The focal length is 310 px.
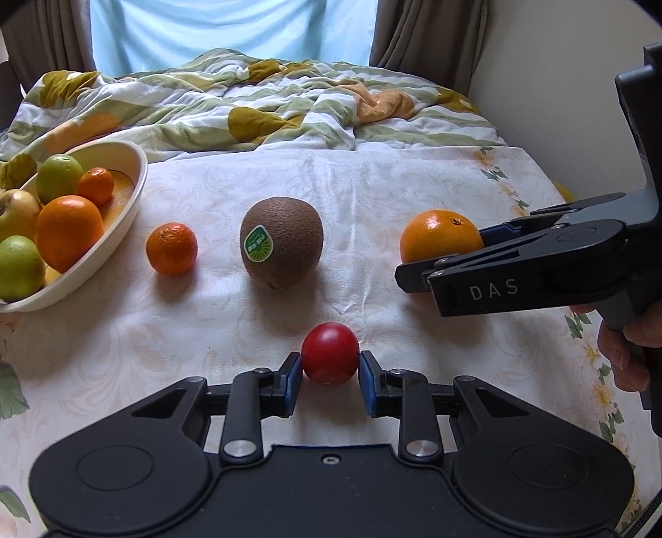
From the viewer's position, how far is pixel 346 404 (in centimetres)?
15.6

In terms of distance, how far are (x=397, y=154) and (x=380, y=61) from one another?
114.3cm

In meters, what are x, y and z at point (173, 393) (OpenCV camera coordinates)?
(-0.050, 0.033, 0.086)

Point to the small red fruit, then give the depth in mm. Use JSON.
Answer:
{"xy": [330, 353], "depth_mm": 136}

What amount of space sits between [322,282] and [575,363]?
209 millimetres

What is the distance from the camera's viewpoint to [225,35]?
0.934 metres

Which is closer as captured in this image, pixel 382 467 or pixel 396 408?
pixel 382 467

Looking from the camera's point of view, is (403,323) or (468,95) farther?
(468,95)

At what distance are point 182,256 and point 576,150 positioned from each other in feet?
3.146

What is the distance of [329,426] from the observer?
149 millimetres

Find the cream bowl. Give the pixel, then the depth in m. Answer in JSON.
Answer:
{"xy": [131, 198], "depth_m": 0.177}

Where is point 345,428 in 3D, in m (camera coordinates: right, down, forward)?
(0.008, 0.072, 0.149)

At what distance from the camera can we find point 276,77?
2.618 ft

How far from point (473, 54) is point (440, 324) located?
52.24 inches

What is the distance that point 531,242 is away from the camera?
11.1cm

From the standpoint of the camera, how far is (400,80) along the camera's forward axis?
89.5 cm

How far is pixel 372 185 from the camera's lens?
10.12 inches

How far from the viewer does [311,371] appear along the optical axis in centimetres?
14.0

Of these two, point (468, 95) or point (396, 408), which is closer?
point (396, 408)

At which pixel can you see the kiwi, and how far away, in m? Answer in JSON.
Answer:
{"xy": [281, 247], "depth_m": 0.166}
